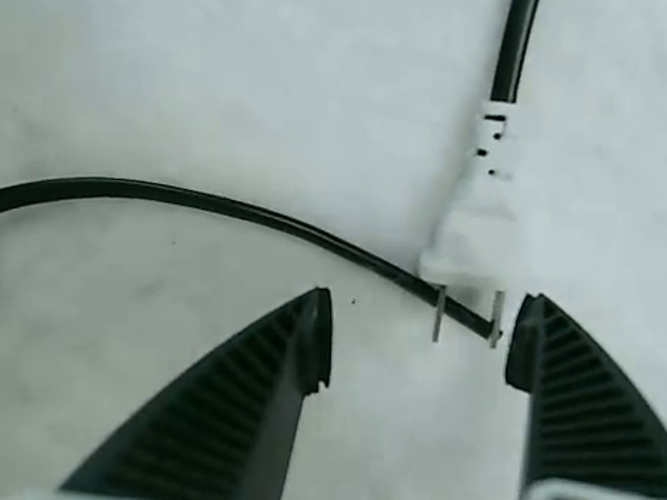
I need to know: is pixel (319, 105) nearer the camera than pixel (354, 455) is? Return a boolean.
Answer:
true
Is pixel (639, 496) more distant from the camera than 4.4 cm? Return a boolean.
Answer:
true
depth from camera for pixel (373, 193)
Reply in plain English.
Answer:
Pixel (373, 193) sits about 14.4 cm away.
Pixel (113, 86) is how far from the camera? Reply in plain English.
Answer:
Around 14.6 cm.
